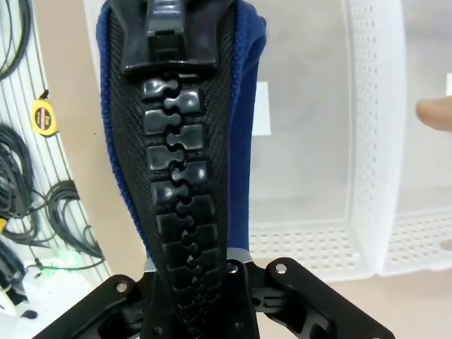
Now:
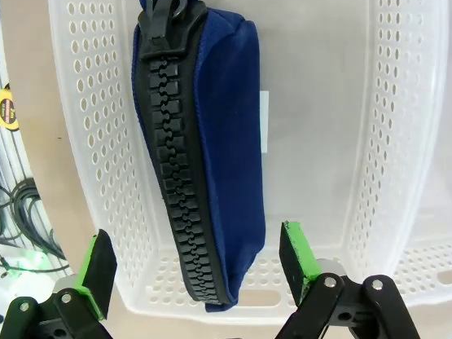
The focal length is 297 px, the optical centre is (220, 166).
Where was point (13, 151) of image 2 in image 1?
[47, 156]
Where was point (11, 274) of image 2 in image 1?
[45, 274]
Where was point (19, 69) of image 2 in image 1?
[57, 77]
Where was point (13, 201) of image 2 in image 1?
[47, 204]
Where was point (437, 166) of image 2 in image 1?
[427, 139]
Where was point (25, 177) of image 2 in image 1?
[59, 180]
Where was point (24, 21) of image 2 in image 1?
[60, 36]
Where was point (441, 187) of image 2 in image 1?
[434, 158]
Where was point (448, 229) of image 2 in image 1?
[447, 200]
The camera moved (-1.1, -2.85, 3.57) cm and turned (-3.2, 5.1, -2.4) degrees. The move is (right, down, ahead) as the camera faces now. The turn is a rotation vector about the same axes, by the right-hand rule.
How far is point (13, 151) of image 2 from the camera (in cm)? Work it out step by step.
Same point in image 1: (47, 156)
Lens distortion: too large to triangulate
Depth ≈ 35.6 cm
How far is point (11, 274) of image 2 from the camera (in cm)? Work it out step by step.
Same point in image 1: (45, 274)
Lens distortion: too large to triangulate
Depth ≈ 40.9 cm
